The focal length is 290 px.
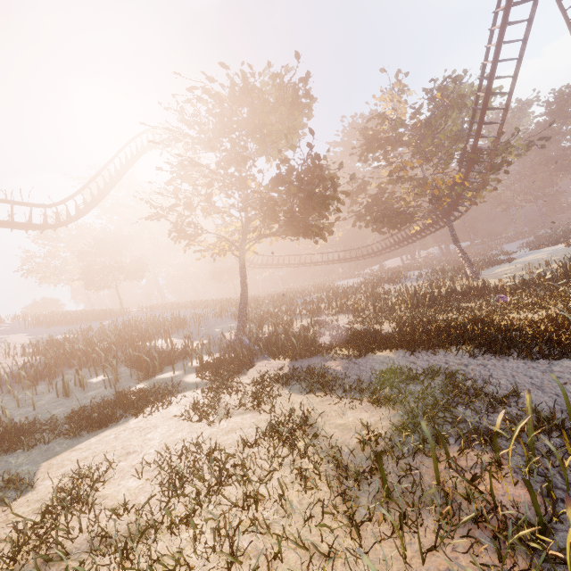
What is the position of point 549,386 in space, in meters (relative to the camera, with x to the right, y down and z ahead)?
(5.98, 2.30, 6.48)

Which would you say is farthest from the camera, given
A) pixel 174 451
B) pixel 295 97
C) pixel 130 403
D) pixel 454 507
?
pixel 295 97

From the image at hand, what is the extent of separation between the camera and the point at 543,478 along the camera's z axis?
4.09 metres

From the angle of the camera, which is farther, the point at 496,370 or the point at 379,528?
the point at 496,370

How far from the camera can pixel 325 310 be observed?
2470 centimetres

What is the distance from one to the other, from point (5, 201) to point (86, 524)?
2137 centimetres

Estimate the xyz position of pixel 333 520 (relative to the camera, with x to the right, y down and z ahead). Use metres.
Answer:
(0.69, 3.37, 4.10)

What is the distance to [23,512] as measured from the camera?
5.43 metres

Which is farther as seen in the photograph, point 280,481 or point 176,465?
point 176,465

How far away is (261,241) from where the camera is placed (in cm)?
2183

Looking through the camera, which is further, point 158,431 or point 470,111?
point 470,111

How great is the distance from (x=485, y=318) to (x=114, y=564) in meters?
15.4

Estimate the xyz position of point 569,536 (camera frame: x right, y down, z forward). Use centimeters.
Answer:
(280, 248, 281)

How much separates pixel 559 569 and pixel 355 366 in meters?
7.32

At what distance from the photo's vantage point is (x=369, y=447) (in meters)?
5.58

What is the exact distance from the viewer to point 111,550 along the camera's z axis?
425 centimetres

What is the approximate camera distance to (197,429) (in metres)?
7.59

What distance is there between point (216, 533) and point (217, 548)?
0.88 feet

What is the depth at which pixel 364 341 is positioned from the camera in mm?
12664

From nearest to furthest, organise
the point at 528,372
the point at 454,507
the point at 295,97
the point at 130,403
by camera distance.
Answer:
1. the point at 454,507
2. the point at 528,372
3. the point at 130,403
4. the point at 295,97

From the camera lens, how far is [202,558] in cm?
383

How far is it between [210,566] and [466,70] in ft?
115

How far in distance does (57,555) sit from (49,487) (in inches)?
91.4
